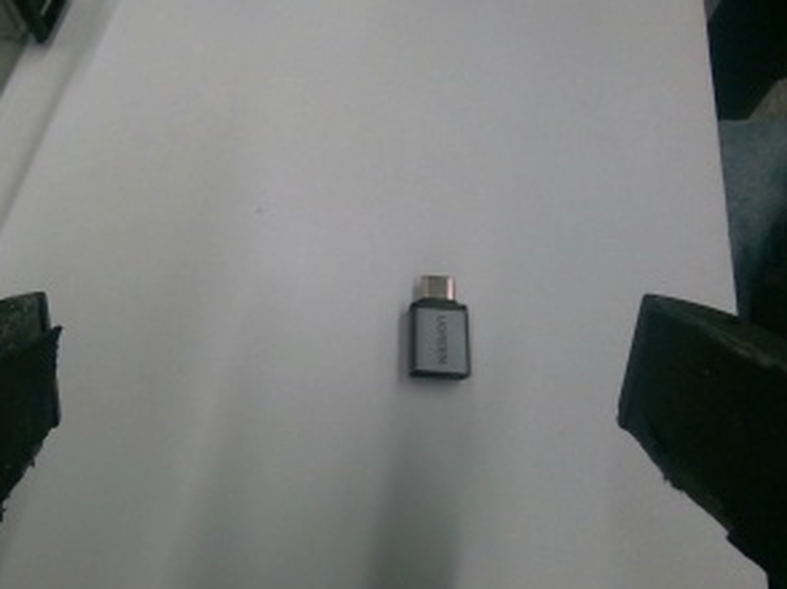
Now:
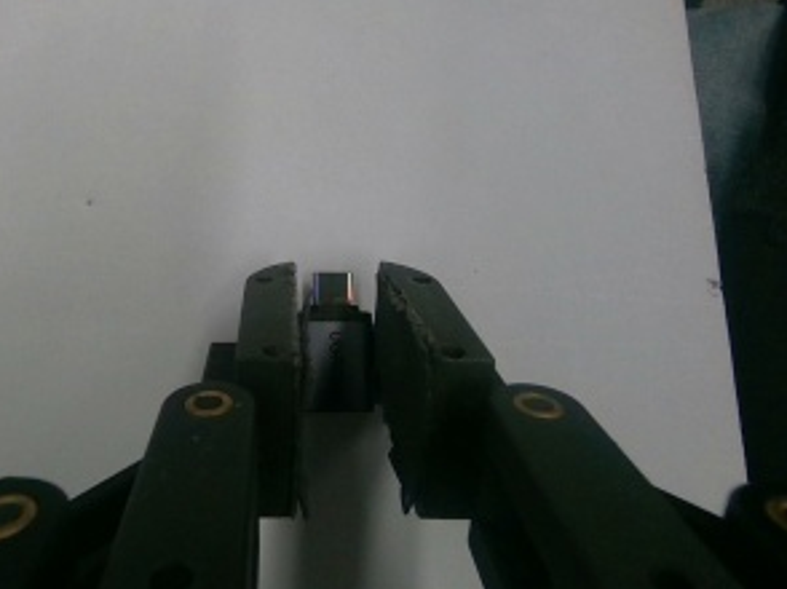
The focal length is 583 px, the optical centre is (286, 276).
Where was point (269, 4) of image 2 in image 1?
[396, 84]
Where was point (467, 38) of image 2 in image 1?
[543, 121]
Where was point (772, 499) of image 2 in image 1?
on the gripper
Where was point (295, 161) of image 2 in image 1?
[410, 197]
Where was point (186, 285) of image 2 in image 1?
[324, 276]
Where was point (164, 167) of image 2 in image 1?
[313, 192]
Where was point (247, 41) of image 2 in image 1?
[379, 109]
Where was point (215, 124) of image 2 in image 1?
[352, 165]
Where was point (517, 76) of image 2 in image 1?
[581, 152]
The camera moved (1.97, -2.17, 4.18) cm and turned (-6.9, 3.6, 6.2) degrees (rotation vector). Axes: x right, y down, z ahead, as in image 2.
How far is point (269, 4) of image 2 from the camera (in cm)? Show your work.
In image 1: (396, 84)
Lens distortion: small
With the camera's turn undone = (396, 84) rotated by (6.9, -3.6, -6.2) degrees = (337, -5)
Disparity in x = 337 - 269 = 68 px
Pixels from centre = 337 - 286 = 51 px
Depth = (focal length * move right - pixels from centre * move ahead) / disparity = (583 * 1.97 - 51 * 4.18) / 68 = (1148.51 - 213.18) / 68 = 935.33 / 68 = 13.8 cm
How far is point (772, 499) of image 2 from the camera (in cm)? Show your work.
In image 1: it moves with the camera, so can't triangulate
Estimated depth ~ 5.7 cm
